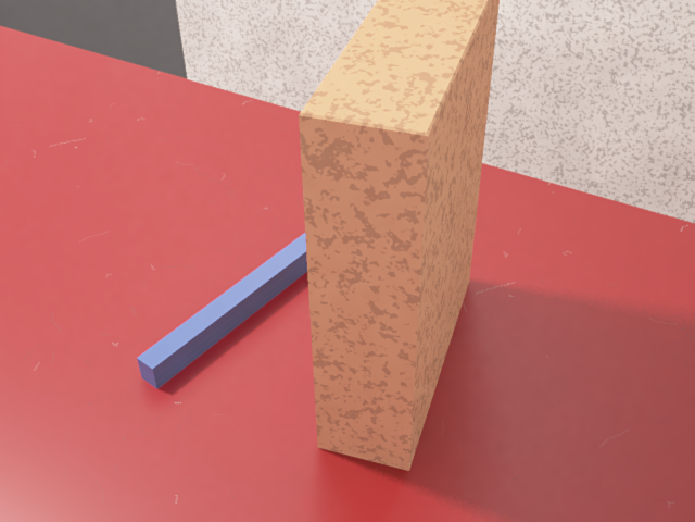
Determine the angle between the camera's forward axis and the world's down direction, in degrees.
49
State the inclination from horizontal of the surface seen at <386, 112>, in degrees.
0
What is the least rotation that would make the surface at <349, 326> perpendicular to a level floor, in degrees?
0
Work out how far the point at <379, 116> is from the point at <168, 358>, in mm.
193
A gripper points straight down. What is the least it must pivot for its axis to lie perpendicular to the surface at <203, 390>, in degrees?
0
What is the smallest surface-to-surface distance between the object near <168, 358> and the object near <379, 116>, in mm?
36
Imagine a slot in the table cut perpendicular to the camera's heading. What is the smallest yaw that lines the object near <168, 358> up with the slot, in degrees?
51
